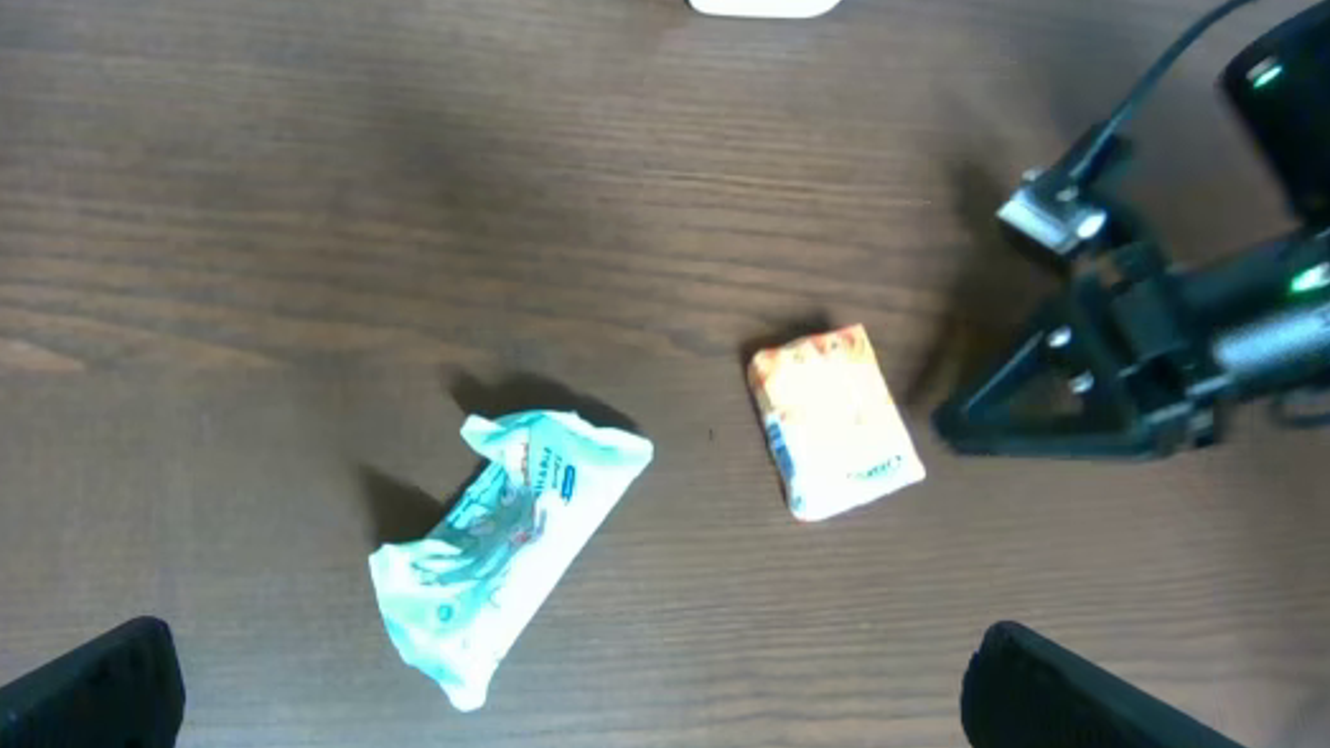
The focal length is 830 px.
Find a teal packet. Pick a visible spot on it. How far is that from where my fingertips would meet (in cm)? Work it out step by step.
Where the fingertips would meet: at (562, 667), depth ≈ 9.5 cm
Teal packet: at (464, 581), depth ≈ 29.6 cm
Forward = object depth − fingertip depth = 29.6 − 9.5 = 20.1 cm
Right of the fingertips ≈ -3.7 cm
Down from the fingertips ≈ 4.0 cm
Straight-line distance = √(forward² + right² + down²) = √(20.1² + (-3.7)² + 4.0²) = 20.8 cm
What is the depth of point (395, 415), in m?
0.342
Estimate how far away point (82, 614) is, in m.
0.299
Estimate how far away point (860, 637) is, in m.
0.361
